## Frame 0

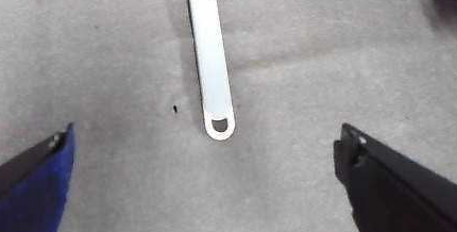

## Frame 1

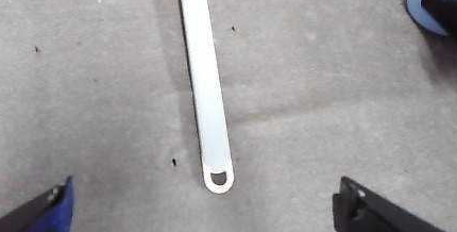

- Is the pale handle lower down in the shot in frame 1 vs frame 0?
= yes
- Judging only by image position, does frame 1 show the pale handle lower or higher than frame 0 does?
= lower
